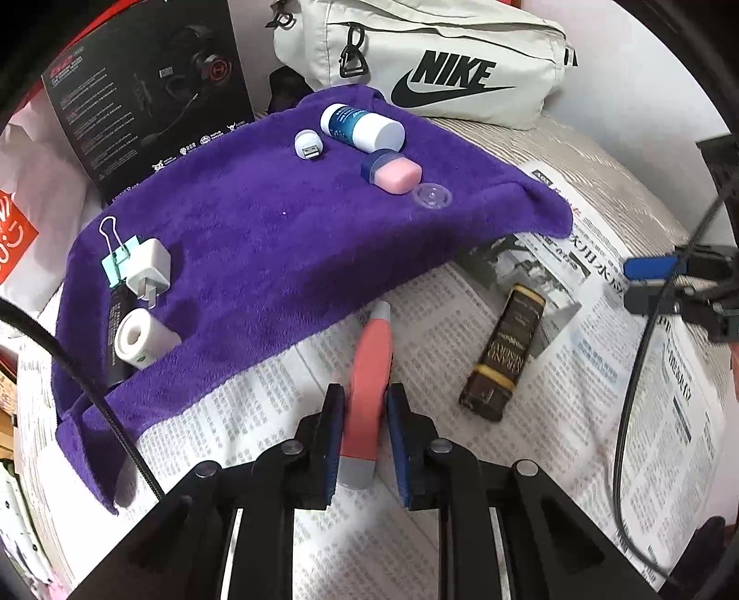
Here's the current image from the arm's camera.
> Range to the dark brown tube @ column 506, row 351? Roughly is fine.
12 cm.
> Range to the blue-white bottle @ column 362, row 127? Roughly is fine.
18 cm.
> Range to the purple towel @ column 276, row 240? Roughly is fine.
17 cm.
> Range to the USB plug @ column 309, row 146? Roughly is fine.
20 cm.
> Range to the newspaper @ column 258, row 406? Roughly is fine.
13 cm.
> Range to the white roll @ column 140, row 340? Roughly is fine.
11 cm.
